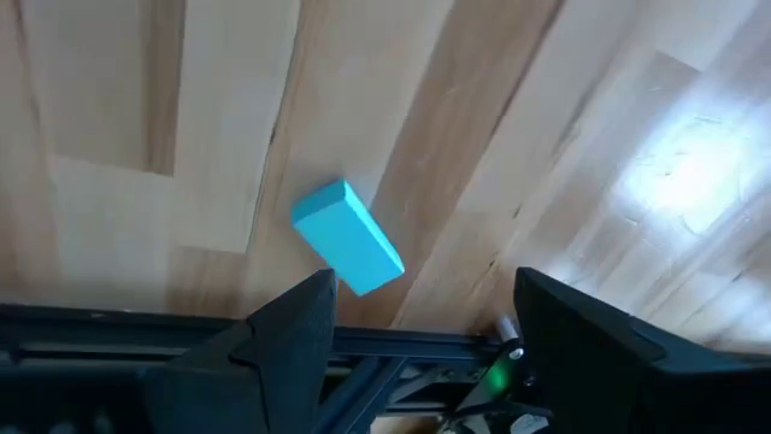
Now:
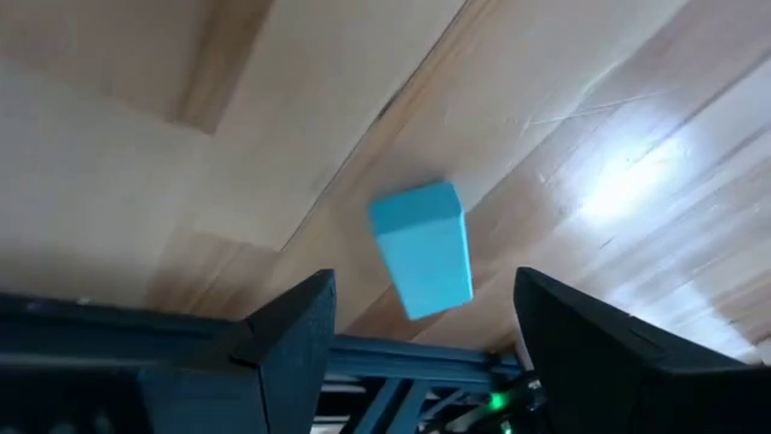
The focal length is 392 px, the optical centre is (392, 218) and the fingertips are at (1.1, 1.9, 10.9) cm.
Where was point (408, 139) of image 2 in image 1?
[299, 152]
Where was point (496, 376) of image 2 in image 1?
[483, 353]
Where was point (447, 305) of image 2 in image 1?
[385, 280]
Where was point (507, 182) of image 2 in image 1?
[391, 173]
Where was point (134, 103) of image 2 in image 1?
[112, 160]
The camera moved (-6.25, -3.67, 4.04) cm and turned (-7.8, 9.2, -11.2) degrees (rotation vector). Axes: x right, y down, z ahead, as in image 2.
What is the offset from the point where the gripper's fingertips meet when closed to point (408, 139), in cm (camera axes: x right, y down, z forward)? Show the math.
Same point in image 1: (299, 152)
Lens distortion: small
With the camera's turn undone = (299, 152) rotated by (7.8, -9.2, 11.2) degrees = (246, 66)
Parallax in x = 246 - 408 = -162 px
Pixels from centre = 246 - 392 = -146 px
Depth = (focal length * move right - pixels from centre * move ahead) / parallax = (392 * (-6.25) - (-146) * 4.04) / (-162) = (-2450 - (-589.84)) / (-162) = -1860.16 / (-162) = 11.5 cm
Right of the camera = (x - centre x) * depth / focal length = (408 - 392) * 11.5 / 392 = 0.5 cm
Down from the camera = (y - centre y) * depth / focal length = (139 - 218) * 11.5 / 392 = -2.3 cm
From the fingertips = (right, down, depth) - fingertips = (0.5, -2.3, 11.5) - (1.1, 1.9, 10.9) = (-0.6, -4.2, 0.6) cm
Between the fingers? no
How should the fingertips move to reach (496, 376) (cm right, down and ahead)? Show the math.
Same point in image 1: (483, 353)
Lens distortion: small
With the camera's turn undone = (483, 353) rotated by (7.8, -9.2, 11.2) degrees = (396, 302)
Parallax in x = 396 - 496 = -100 px
Pixels from centre = 396 - 392 = 4 px
Depth = (focal length * move right - pixels from centre * move ahead) / parallax = (392 * (-6.25) - 4 * 4.04) / (-100) = (-2450 - 16.16) / (-100) = -2466.16 / (-100) = 24.7 cm
Right of the camera: about 6.7 cm
Down from the camera: about 10.1 cm
From the fingertips = (right, down, depth) - fingertips = (6.7, 10.1, 24.7) - (1.1, 1.9, 10.9) = (5.6, 8.2, 13.8) cm
Between the fingers? no
